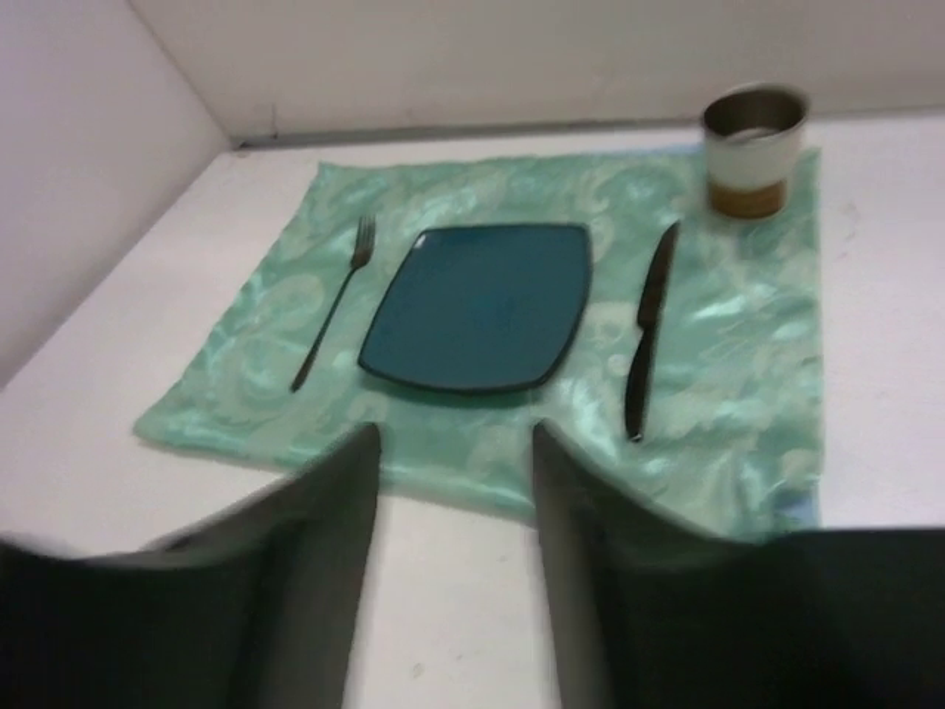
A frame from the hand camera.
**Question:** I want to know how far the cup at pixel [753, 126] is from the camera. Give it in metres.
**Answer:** 0.462 m

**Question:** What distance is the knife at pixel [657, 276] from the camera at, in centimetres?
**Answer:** 46.7 cm

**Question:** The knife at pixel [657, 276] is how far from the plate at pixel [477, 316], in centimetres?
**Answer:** 14.8 cm

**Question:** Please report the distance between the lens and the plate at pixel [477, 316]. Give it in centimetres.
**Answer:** 48.3 cm

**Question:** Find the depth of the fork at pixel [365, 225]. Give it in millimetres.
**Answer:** 623 mm

